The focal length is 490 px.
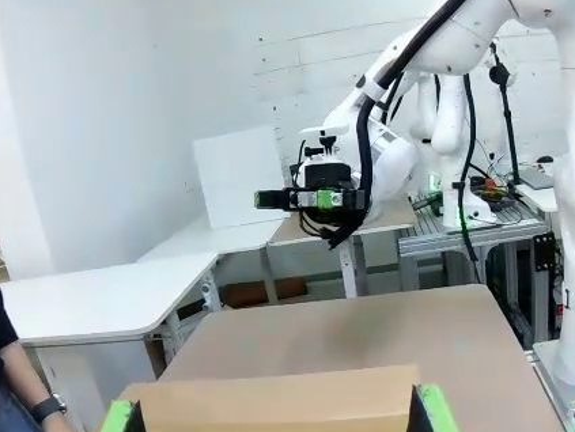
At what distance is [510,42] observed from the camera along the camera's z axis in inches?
109.49

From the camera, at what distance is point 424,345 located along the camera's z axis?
0.740 meters

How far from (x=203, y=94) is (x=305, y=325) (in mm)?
2500

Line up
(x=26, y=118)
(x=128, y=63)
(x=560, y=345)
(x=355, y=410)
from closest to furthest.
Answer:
(x=355, y=410)
(x=560, y=345)
(x=26, y=118)
(x=128, y=63)

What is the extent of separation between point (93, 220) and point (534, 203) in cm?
190.4

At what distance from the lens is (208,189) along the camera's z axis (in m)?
2.205

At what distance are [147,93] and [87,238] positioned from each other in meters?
1.100

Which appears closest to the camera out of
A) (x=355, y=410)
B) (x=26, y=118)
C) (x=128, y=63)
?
(x=355, y=410)

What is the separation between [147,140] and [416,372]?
2.519 metres

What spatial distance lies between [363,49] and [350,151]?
2472 millimetres

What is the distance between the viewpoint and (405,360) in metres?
0.708

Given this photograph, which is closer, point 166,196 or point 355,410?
point 355,410

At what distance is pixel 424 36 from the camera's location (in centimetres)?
61.2

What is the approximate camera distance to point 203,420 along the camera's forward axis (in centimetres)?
46.6

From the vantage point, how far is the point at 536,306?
5.760ft

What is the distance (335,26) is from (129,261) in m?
1.884

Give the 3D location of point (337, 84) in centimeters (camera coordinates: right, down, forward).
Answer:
(32.5, -82.8, 304.8)

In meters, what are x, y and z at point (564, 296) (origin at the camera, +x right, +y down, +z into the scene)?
(0.476, 0.127, 0.746)

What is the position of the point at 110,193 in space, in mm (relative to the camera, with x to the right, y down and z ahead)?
(-861, -118, 2312)

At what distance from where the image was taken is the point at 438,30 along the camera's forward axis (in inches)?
24.01

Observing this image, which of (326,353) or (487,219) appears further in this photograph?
(487,219)

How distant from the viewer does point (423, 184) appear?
250.9 centimetres

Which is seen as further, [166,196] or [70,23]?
[166,196]
